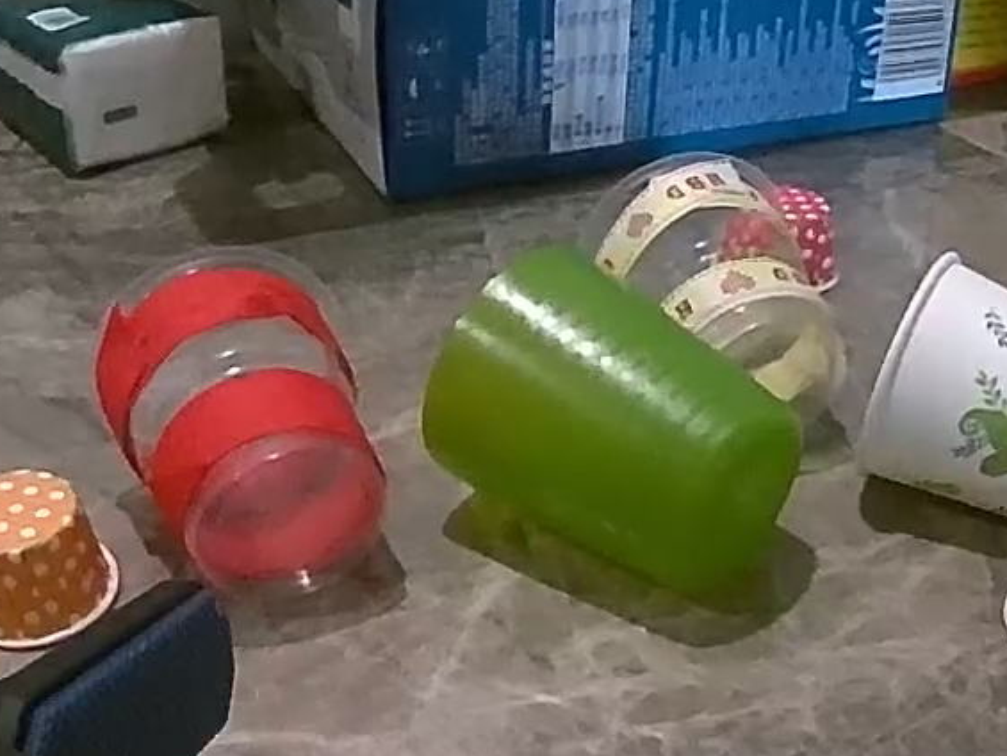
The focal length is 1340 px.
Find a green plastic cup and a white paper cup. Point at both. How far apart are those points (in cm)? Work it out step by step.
Green plastic cup: pixel (573, 403), depth ~ 32.5 cm
White paper cup: pixel (998, 403), depth ~ 34.6 cm
Gap in the image plane ~ 11.1 cm
Depth gap = 34.6 - 32.5 = 2.1 cm
Straight-line distance = sqrt(gap in the image plane**2 + depth gap**2) = sqrt(11.1**2 + 2.1**2) = 11.3 cm
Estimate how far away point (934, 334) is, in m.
0.353
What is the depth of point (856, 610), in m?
0.340
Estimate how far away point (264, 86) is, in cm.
67.0
